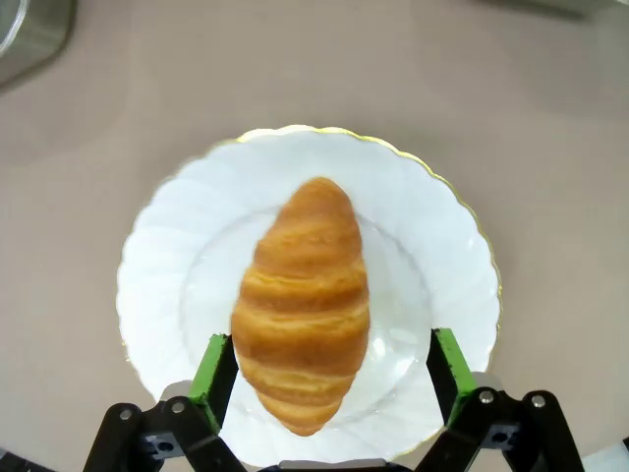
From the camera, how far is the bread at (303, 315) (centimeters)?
15.1 centimeters

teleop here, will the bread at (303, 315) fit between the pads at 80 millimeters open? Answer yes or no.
yes

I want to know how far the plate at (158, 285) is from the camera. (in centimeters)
18.8 centimeters

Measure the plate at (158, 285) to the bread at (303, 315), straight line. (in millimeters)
92 millimeters

